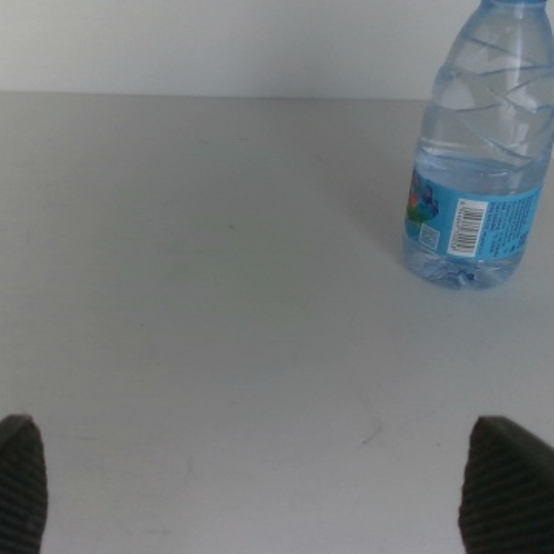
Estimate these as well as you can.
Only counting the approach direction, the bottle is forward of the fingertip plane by 233 mm.
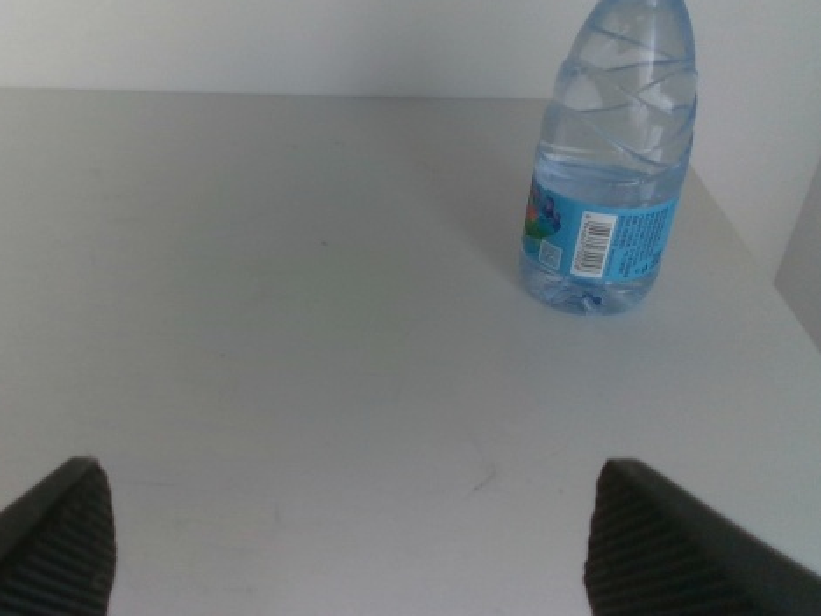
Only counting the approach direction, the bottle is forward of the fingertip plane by 234 mm.
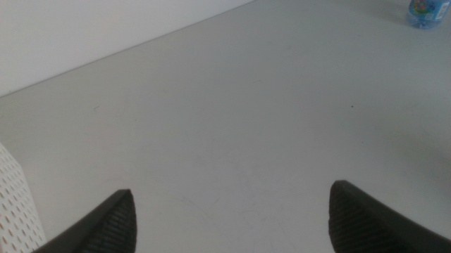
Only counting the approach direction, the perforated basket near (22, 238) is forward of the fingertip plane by 180 mm.
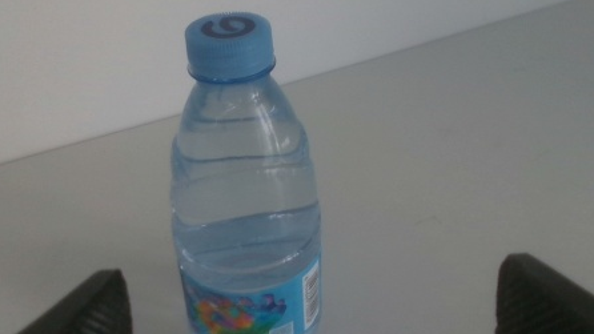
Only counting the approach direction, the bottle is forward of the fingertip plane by 117 mm.
